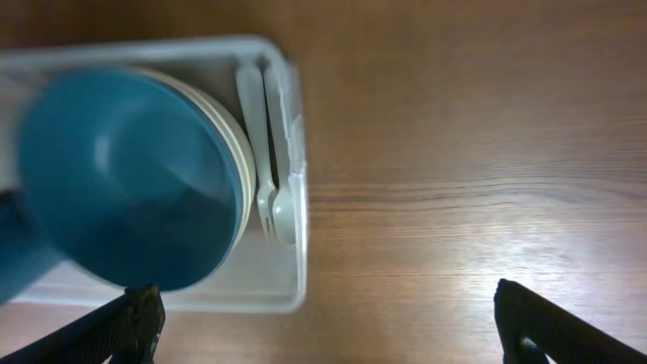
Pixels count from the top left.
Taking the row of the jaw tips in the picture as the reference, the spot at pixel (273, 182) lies above it.
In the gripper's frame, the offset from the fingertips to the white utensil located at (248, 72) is 2.5 inches left, 1.6 inches up and 8.6 inches forward.
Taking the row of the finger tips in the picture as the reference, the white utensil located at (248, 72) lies above it.
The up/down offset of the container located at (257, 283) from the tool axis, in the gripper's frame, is 7.1 inches down.
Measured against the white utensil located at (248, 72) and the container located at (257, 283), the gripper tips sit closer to the white utensil.
